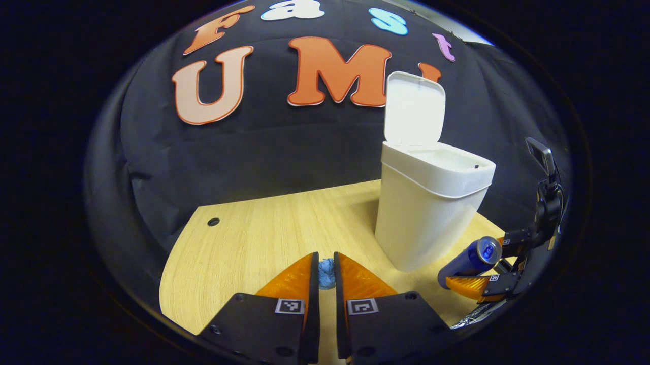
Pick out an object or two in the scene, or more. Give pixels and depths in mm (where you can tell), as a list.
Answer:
- pop can [467, 259]
- blue crumpled paper [326, 271]
- wooden desktop [263, 238]: 439 mm
- white desktop garbage bin [431, 212]: 209 mm

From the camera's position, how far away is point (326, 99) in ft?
1.475

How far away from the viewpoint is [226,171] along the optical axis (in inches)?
19.52

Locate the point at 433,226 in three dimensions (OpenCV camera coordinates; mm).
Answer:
(180, 76, 218)

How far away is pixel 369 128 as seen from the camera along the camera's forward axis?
55.3 cm

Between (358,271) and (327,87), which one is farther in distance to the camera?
(327,87)

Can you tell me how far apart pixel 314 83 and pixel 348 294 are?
539 millimetres

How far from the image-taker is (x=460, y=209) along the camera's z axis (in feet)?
0.645

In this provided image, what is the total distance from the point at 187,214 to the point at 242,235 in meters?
0.343

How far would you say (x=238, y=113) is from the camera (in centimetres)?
39.7

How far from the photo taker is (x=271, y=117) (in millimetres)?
440

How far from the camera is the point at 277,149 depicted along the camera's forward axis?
20.17 inches

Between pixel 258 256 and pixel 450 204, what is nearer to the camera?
pixel 450 204

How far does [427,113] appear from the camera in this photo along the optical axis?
12.29 inches

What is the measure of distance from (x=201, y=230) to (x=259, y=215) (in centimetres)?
23.8

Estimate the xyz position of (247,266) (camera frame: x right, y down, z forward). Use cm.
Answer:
(-20.5, 24.0, 34.3)

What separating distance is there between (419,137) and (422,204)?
0.778ft

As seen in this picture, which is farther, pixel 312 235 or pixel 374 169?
pixel 374 169
